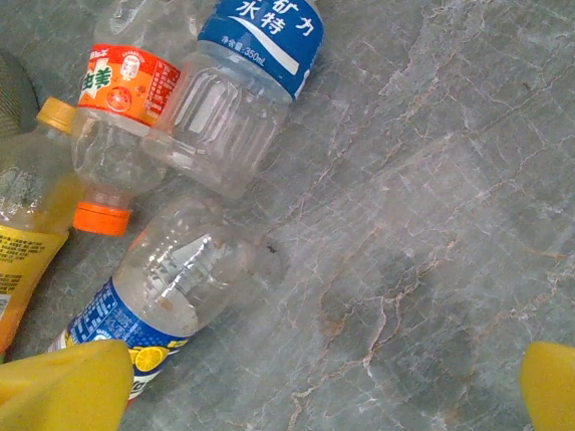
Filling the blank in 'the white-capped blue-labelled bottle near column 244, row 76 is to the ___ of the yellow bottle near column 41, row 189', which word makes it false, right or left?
left

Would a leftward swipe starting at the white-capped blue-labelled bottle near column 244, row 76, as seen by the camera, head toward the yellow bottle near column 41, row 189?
yes

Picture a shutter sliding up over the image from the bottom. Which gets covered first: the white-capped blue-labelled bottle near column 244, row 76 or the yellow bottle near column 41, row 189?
the yellow bottle

